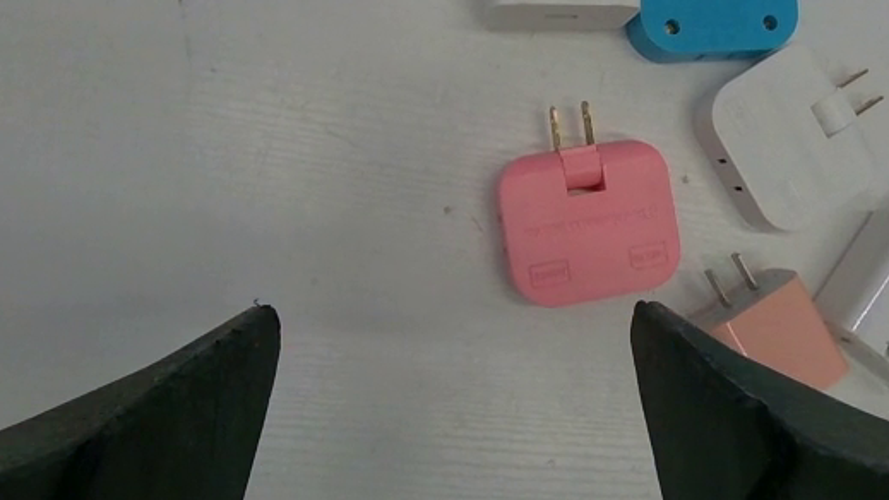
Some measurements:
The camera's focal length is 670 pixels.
Would translating the gripper in the image's +x direction increase its horizontal distance from the pink adapter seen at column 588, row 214? No.
Would moving the gripper ahead by 10 centimetres leave its fingertips short of the pink adapter? No.
